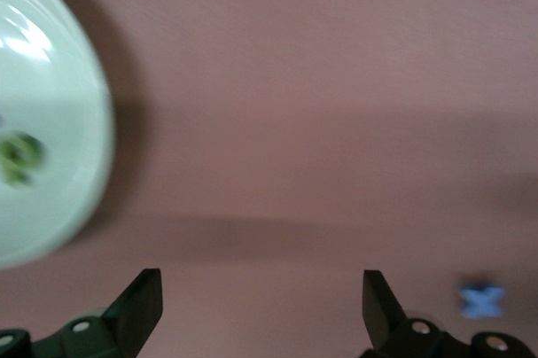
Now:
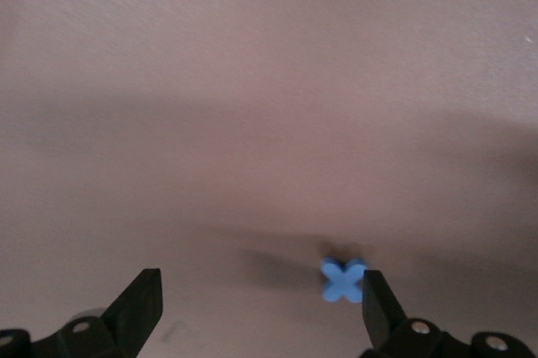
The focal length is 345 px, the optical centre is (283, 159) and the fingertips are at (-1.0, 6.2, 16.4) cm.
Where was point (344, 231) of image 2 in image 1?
[480, 263]
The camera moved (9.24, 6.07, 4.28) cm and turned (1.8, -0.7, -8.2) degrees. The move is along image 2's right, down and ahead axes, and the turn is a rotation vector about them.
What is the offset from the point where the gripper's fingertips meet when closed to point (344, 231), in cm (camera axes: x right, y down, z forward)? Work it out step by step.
Same point in image 1: (480, 263)
Lens distortion: small
Corrected for the turn = (480, 263) rotated by (-1.8, 0.7, 8.2) degrees = (470, 304)
Parallax in x = 470 − 344 = 126 px
Pixels from centre = 470 − 283 = 187 px
Depth = (focal length × move right − pixels from centre × move ahead) ÷ parallax = (345 × 9.24 − 187 × 4.28) ÷ 126 = (3187.8 − 800.36) ÷ 126 = 2387.44 ÷ 126 = 18.9 cm
Right of the camera = (x − centre x) × depth ÷ focal length = (344 − 283) × 18.9 ÷ 345 = 3.3 cm
Down from the camera = (y − centre y) × depth ÷ focal length = (231 − 159) × 18.9 ÷ 345 = 3.9 cm
From the fingertips = (right, down, depth) − fingertips = (3.3, 3.9, 18.9) − (-1.0, 6.2, 16.4) = (4.3, -2.3, 2.5) cm
Would closing now pinch that exact spot? no
